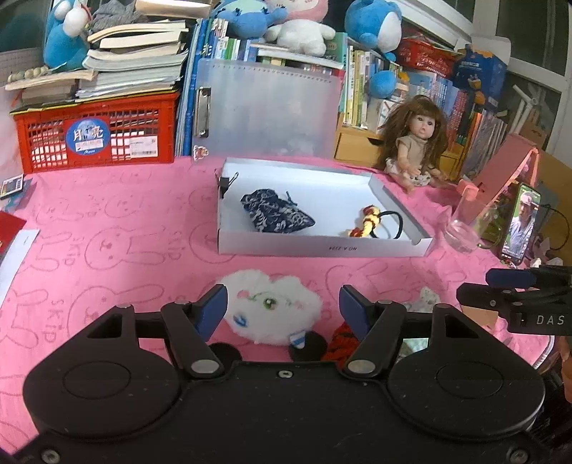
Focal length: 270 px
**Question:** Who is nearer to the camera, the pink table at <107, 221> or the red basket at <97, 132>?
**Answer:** pink table

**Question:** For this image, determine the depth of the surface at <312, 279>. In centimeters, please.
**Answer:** 28.8

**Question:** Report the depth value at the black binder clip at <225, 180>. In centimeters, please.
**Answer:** 37.6

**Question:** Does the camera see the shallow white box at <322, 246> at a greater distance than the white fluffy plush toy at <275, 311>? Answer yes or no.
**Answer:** yes

